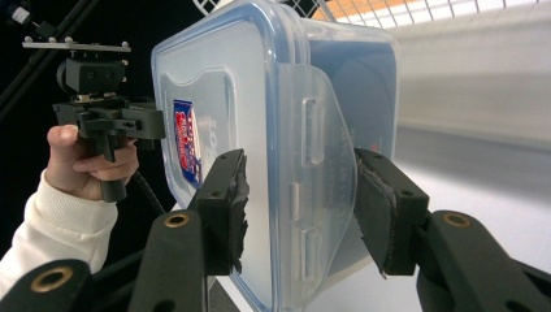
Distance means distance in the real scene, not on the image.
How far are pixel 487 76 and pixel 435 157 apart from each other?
0.09 metres

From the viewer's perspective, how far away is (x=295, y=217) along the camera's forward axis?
85 mm

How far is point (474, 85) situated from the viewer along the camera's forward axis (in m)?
0.28

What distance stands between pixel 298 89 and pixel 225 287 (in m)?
0.36

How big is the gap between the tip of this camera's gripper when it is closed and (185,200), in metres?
0.15

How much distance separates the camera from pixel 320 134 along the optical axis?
3.26 inches

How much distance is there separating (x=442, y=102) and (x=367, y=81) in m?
0.24

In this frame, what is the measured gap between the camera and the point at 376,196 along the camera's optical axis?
82 mm

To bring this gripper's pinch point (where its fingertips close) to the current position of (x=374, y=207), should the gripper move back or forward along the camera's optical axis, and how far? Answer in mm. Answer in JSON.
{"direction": "back", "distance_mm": 30}

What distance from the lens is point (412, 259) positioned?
74mm

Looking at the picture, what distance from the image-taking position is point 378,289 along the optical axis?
0.833 feet

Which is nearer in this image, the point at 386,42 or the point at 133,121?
the point at 386,42

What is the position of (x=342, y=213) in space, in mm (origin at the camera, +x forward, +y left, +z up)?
(95, -23, -20)

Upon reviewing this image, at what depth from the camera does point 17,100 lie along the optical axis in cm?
88.8

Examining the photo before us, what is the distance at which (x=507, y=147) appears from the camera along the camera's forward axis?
242 mm

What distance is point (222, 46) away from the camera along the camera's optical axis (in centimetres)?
11.3

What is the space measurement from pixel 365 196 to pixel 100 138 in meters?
0.26

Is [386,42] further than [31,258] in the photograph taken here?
No

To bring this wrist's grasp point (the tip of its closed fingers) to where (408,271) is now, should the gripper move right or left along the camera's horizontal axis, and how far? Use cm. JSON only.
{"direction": "right", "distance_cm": 2.7}

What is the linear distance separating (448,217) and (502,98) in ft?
0.84

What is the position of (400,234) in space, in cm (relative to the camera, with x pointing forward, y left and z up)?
(7.2, -3.2, -2.0)

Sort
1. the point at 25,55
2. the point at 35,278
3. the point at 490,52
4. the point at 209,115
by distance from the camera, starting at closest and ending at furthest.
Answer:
the point at 35,278
the point at 209,115
the point at 490,52
the point at 25,55

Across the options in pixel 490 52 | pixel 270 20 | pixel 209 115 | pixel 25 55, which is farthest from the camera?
pixel 25 55

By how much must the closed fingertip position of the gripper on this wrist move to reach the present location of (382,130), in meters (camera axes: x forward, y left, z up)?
(0.006, -0.036, 0.017)

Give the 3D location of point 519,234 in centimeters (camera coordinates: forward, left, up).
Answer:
(20.9, -18.2, -5.9)

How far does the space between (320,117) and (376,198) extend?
2.8 cm

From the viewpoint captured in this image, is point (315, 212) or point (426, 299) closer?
point (426, 299)
